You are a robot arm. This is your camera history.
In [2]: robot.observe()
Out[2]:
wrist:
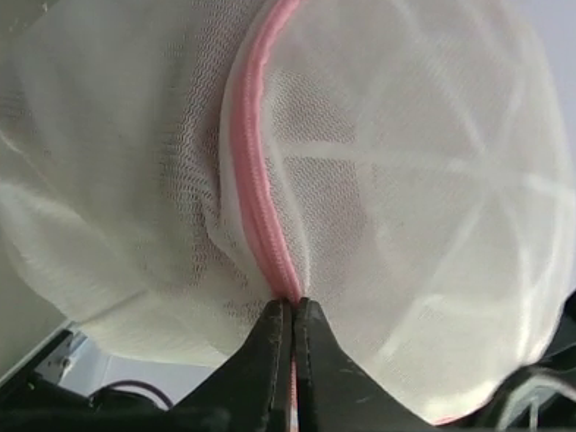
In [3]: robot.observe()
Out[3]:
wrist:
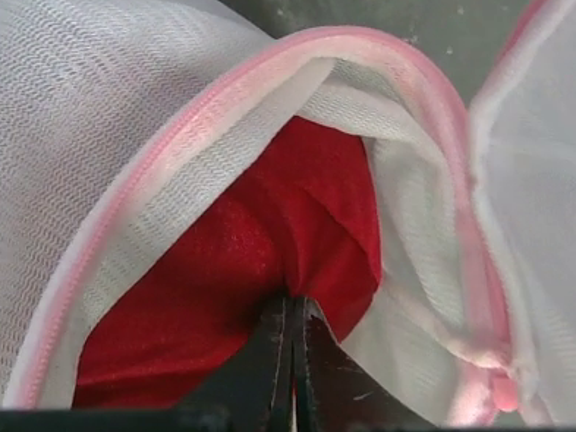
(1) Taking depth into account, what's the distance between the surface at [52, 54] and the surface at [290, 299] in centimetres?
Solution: 8
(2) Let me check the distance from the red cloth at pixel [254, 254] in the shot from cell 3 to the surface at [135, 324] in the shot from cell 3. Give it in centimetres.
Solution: 3
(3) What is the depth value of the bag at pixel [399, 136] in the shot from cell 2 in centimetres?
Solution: 16
